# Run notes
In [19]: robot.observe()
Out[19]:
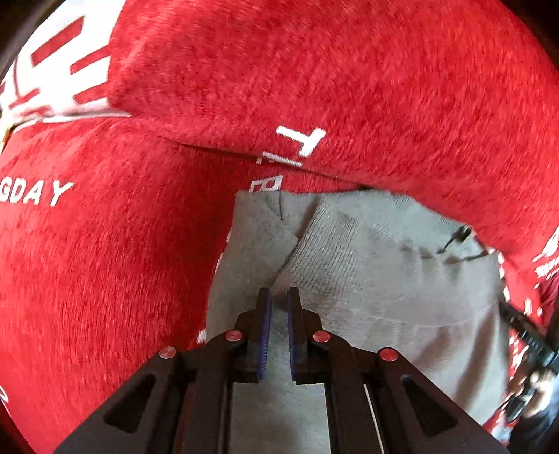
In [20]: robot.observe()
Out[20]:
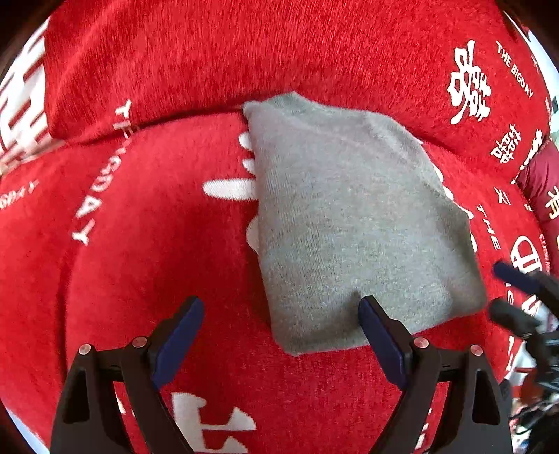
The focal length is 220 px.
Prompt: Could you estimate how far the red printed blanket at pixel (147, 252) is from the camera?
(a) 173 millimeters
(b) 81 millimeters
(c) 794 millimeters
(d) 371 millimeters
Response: (a) 173 millimeters

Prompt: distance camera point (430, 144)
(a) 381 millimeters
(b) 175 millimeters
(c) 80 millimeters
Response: (a) 381 millimeters

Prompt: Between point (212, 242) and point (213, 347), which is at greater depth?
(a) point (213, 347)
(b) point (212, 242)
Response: (b) point (212, 242)

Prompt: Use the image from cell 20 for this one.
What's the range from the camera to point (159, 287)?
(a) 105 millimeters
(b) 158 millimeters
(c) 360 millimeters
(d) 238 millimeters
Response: (b) 158 millimeters

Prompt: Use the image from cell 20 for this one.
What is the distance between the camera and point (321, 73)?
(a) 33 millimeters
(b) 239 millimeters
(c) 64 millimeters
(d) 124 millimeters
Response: (b) 239 millimeters

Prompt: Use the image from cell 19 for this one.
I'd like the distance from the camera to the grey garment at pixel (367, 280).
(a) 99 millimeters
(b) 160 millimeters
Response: (b) 160 millimeters

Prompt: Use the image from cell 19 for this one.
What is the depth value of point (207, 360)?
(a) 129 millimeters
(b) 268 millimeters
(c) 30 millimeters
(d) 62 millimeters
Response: (d) 62 millimeters

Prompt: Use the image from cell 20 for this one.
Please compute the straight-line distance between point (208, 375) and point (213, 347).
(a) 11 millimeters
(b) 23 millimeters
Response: (b) 23 millimeters

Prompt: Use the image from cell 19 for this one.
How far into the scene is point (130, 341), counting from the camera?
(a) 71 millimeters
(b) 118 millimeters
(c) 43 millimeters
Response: (b) 118 millimeters

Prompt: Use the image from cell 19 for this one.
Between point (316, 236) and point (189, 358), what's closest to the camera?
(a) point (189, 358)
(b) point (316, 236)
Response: (a) point (189, 358)

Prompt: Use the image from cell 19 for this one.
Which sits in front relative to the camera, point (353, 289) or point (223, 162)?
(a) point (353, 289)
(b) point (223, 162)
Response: (a) point (353, 289)

